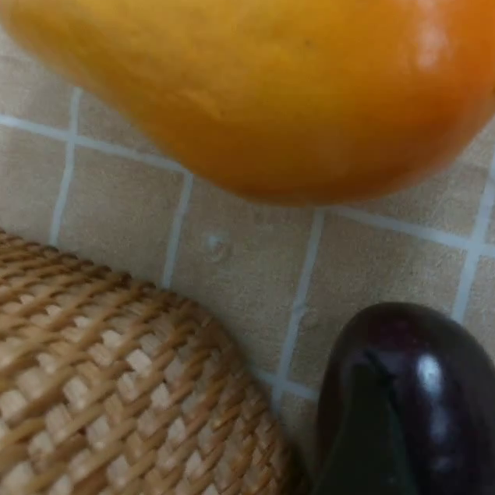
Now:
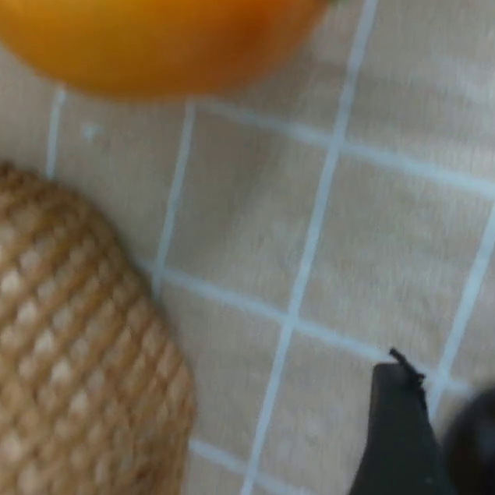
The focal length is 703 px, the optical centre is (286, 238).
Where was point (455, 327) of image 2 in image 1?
out of view
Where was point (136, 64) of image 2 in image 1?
[321, 165]
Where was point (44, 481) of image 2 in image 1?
out of view
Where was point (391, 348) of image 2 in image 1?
out of view
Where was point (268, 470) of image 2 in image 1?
out of view
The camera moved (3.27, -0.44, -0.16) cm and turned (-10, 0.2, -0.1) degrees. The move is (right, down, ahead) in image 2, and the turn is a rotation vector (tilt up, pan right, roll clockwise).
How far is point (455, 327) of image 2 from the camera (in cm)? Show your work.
Match in image 1: out of view, so can't triangulate
Estimated depth ≈ 16.3 cm
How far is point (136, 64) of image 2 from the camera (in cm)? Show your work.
Match in image 1: (321, 165)
Lens distortion: small
Corrected for the turn = (321, 165) rotated by (10, -0.2, 0.1) degrees = (320, 37)
Parallax in x = 320 - 136 = 184 px
Pixels from centre = 320 - 286 = 34 px
Depth = (focal length × move right - pixels from centre × move ahead) / parallax = (703 × 3.27 - 34 × (-0.16)) / 184 = (2298.81 - (-5.44)) / 184 = 2304.25 / 184 = 12.5 cm
